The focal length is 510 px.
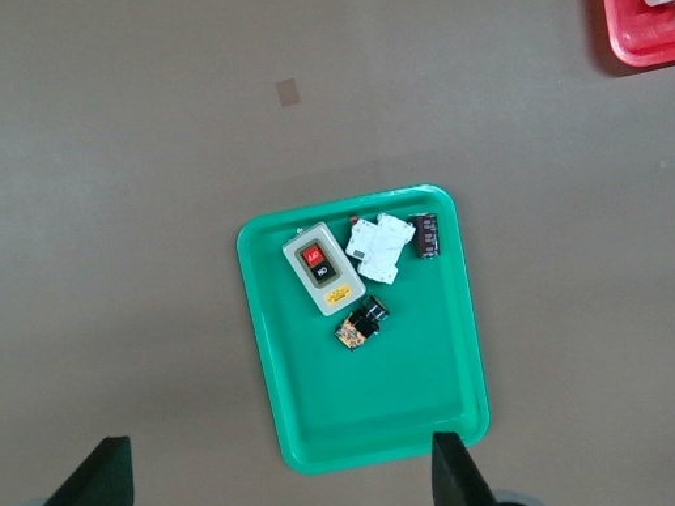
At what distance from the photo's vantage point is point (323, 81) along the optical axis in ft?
1.974

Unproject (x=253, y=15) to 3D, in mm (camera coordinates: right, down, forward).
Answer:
(-99, -280, 590)

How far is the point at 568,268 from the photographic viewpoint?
0.640 meters

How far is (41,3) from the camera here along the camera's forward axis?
1.904ft

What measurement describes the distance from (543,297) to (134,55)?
0.581 m

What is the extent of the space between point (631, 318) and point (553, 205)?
0.177 meters

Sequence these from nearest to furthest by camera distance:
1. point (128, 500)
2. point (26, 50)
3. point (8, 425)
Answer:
1. point (128, 500)
2. point (26, 50)
3. point (8, 425)

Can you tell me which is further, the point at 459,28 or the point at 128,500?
the point at 459,28

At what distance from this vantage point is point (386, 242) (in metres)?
0.597

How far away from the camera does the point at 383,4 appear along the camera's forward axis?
59.3cm

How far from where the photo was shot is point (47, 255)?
61.9 cm

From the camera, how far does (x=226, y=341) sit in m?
0.639

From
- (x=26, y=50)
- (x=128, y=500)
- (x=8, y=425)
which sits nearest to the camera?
(x=128, y=500)

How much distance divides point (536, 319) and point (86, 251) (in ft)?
1.875

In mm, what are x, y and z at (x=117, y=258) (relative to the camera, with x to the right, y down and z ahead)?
(-276, 7, 622)

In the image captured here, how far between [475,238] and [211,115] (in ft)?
1.164

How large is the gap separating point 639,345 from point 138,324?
63.7cm

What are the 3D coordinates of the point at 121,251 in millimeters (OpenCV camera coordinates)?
(-270, -2, 621)

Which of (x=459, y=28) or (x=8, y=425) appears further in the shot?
(x=8, y=425)

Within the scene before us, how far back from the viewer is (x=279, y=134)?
60.8 centimetres

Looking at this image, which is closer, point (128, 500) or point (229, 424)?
point (128, 500)

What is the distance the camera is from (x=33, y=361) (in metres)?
0.636

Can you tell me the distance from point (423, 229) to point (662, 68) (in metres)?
0.342
